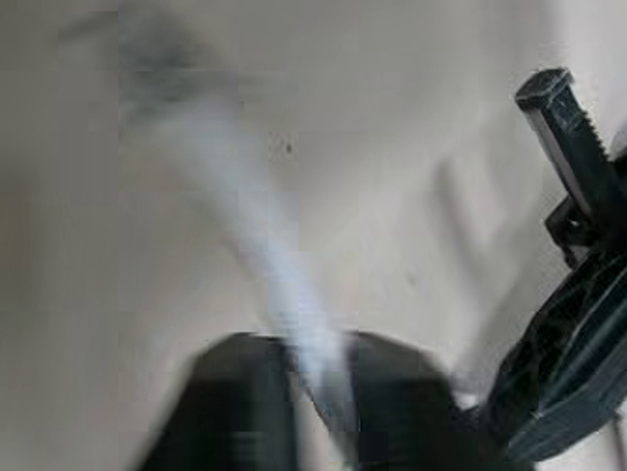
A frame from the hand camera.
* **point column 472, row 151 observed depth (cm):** 25.4
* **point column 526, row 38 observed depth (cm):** 29.4
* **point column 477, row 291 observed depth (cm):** 25.2
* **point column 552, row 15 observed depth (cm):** 31.5
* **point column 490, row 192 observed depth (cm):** 26.4
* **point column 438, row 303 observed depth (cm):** 22.8
